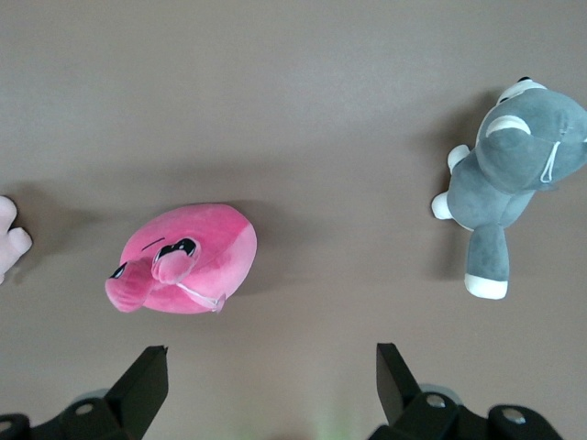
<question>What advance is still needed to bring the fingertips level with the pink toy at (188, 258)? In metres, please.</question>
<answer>0.213 m</answer>
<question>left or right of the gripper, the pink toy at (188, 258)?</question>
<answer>Left</answer>
